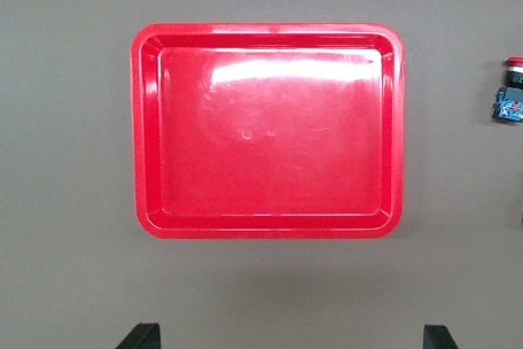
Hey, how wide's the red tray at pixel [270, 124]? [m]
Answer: about 0.329 m
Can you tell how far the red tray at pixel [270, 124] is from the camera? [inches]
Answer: about 22.4 in
